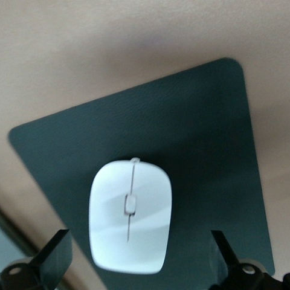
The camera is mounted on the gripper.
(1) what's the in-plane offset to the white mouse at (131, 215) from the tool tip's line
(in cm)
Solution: Left: 0.7 cm / up: 1.3 cm
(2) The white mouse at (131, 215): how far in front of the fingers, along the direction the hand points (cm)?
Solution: Around 0.5 cm
